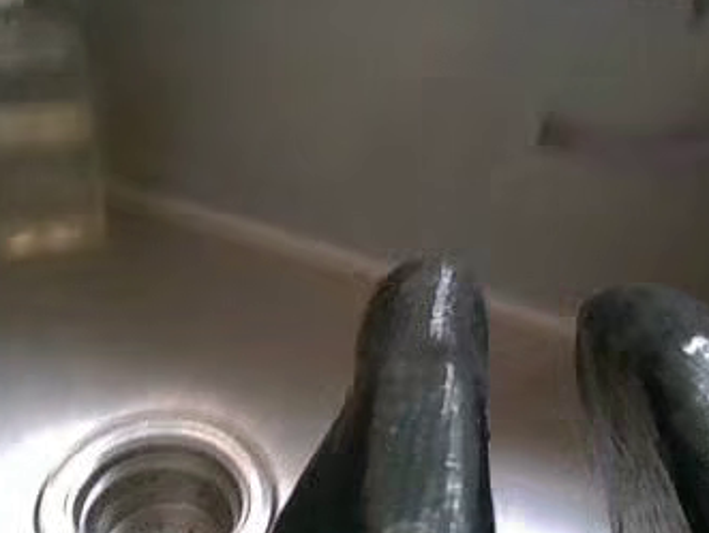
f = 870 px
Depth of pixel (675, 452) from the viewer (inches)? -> Depth: 2.6 in.
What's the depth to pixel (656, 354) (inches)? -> It's 2.9 in away.
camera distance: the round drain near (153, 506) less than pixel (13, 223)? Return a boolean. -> True
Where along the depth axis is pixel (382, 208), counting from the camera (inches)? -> Looks like 19.9 in.
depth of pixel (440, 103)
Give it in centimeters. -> It's 45.8 cm away.
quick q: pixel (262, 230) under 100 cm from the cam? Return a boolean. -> True
